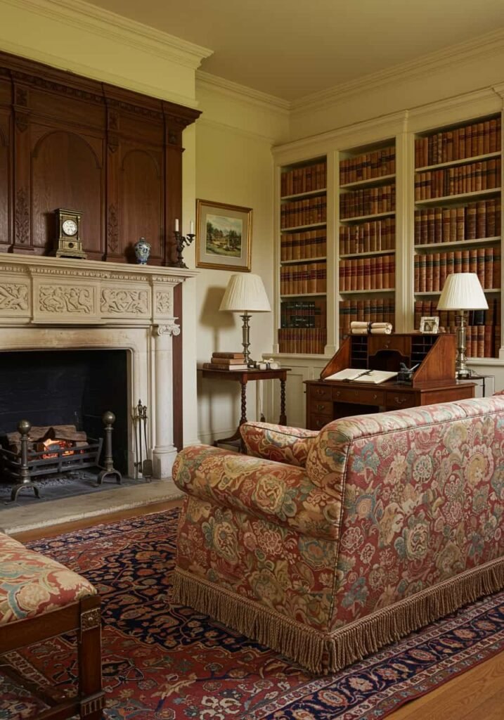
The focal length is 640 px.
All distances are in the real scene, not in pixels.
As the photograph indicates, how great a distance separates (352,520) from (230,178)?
175 inches

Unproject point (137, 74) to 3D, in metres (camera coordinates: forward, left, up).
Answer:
(4.68, 0.83, 2.07)

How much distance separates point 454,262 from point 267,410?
2.32 m

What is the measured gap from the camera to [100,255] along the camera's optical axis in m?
4.50

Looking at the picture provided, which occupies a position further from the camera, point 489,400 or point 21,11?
point 21,11

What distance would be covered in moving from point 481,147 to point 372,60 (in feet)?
3.93

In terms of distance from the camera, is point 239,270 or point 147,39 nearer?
point 147,39

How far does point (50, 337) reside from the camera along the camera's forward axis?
14.0ft

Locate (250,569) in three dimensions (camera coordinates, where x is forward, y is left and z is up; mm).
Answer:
(2221, 5, -720)

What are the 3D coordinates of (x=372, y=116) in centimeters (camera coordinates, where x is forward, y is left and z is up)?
(554, -104, 209)

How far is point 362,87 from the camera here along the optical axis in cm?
557

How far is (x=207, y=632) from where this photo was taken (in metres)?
2.30

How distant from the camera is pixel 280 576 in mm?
2113

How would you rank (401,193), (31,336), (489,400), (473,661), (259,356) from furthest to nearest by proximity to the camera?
(259,356) → (401,193) → (31,336) → (489,400) → (473,661)

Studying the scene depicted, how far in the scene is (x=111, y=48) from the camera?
4539 millimetres

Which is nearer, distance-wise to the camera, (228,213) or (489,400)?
(489,400)

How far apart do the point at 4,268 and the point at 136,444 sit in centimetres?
155

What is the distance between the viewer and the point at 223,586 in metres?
2.35

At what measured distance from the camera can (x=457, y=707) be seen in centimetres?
183

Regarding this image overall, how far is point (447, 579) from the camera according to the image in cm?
239

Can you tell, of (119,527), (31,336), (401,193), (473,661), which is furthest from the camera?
(401,193)

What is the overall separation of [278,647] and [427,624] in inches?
22.9

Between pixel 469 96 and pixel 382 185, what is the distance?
3.40ft
